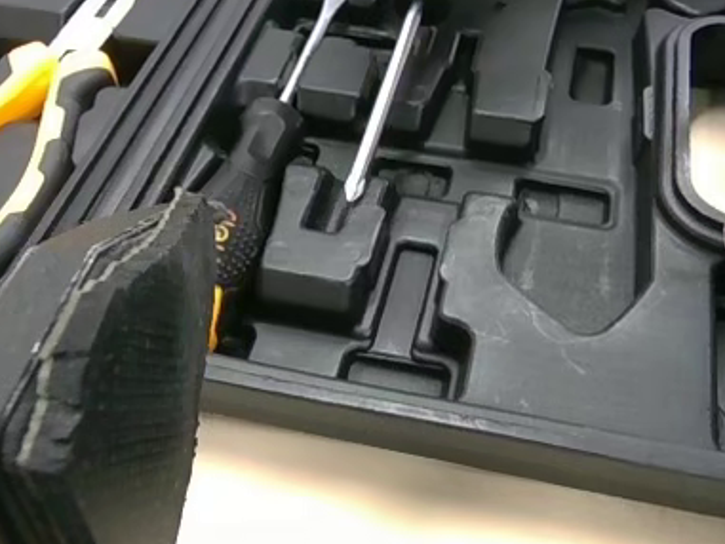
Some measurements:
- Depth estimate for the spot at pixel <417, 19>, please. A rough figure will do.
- Roughly 0.23 m.
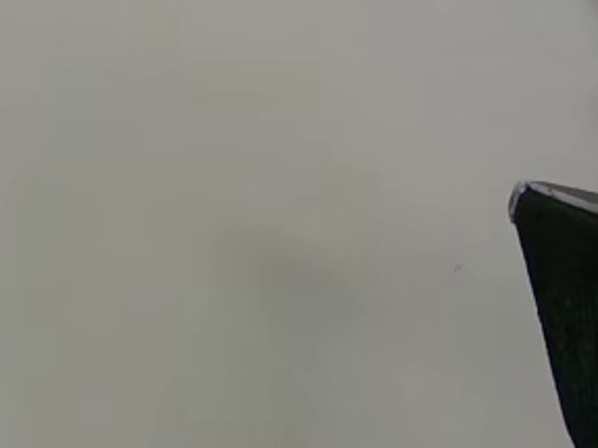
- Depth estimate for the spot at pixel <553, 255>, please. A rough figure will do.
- Roughly 0.10 m.
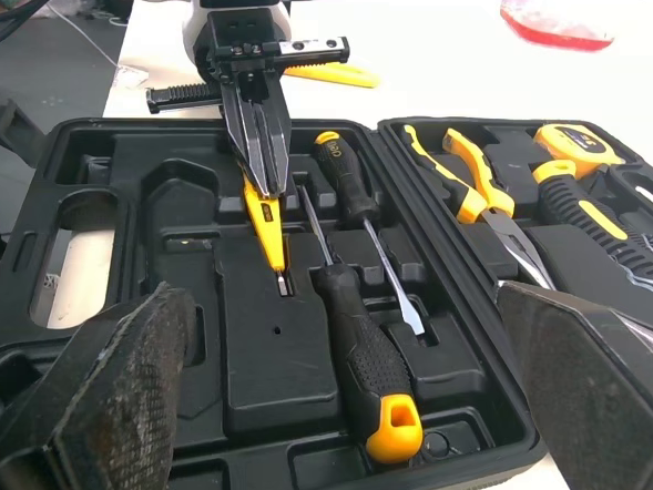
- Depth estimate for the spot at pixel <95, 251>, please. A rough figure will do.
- Roughly 0.21 m.
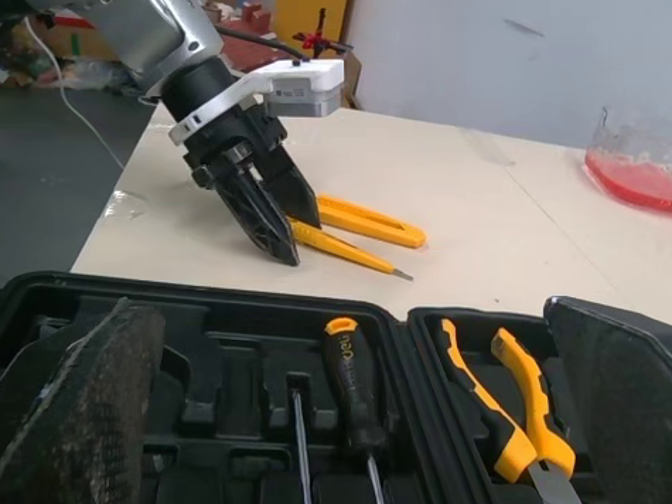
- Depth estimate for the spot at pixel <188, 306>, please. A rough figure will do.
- Roughly 0.28 m.
